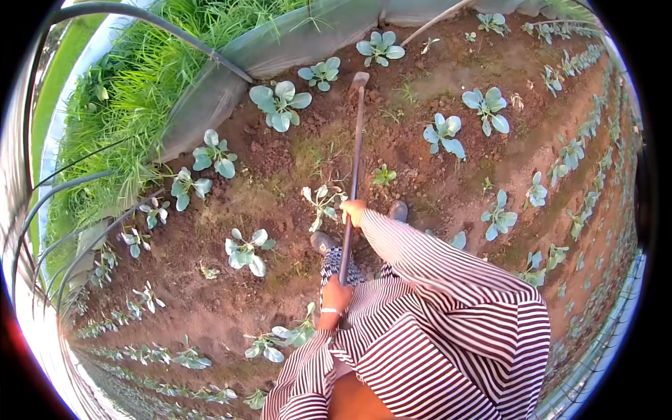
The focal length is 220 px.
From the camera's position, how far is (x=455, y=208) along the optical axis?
110.7cm

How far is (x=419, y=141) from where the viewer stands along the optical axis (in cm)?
108.1

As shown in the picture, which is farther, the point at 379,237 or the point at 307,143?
the point at 307,143

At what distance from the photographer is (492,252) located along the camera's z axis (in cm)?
111.3

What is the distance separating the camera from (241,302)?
4.205 ft

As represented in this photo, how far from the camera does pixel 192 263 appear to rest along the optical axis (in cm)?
126.8

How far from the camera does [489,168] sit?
1088mm

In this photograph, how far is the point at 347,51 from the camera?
106.4 cm

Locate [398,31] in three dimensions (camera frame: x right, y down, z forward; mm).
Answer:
(473, -1068, 986)

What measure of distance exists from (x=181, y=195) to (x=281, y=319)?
103.0cm

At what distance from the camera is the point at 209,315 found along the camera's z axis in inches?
50.84

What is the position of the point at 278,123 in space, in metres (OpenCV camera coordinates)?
(-0.230, -0.390, 1.025)

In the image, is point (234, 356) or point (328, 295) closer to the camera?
point (328, 295)

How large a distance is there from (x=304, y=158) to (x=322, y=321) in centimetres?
95.6

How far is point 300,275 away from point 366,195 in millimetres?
630

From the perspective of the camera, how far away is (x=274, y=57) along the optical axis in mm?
974

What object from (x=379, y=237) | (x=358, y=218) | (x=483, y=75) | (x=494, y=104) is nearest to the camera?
(x=379, y=237)

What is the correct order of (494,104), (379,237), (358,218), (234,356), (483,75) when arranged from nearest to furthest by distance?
(379,237), (358,218), (494,104), (483,75), (234,356)

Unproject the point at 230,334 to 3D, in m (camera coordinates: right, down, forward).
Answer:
(-0.704, 1.012, 1.276)

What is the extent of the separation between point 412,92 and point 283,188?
0.97 m

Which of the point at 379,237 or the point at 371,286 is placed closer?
the point at 379,237

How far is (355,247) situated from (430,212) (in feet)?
1.63

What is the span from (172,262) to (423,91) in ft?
6.88
